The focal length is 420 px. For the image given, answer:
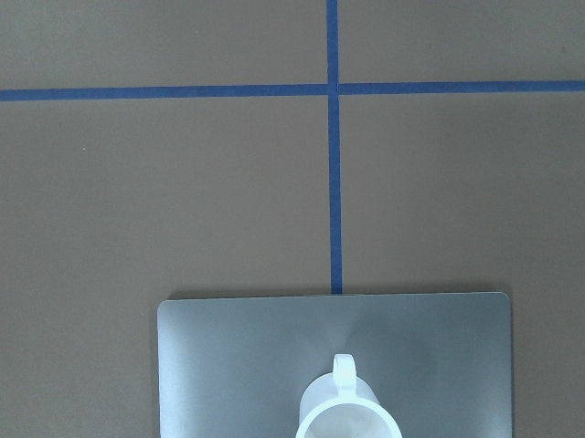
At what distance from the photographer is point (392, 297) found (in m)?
0.370

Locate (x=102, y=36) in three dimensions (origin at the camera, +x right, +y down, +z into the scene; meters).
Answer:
(-0.168, -0.163, 0.375)

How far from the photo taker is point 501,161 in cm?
37.6

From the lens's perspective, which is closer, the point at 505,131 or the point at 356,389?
the point at 356,389

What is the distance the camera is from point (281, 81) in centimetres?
37.6

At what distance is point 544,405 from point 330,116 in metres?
0.322

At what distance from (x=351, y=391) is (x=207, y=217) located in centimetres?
18.8

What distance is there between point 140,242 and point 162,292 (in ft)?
0.161

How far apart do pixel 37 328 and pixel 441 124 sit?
1.325 ft

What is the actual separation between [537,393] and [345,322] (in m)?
0.185

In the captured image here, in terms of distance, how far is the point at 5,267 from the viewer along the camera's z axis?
37.9 centimetres

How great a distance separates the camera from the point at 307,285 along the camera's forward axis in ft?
1.243

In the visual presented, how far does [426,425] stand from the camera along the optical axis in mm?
367

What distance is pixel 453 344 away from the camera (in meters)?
0.368

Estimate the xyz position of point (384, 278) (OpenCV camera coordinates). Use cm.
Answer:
(8.2, 5.2, 37.9)

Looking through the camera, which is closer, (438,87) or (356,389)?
(356,389)

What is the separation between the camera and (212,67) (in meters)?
0.375

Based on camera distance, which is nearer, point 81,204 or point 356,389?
point 356,389

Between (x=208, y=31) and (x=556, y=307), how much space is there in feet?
1.295

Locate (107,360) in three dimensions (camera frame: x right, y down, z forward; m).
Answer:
(-0.165, 0.125, 0.379)

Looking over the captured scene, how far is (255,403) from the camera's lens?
0.368 meters
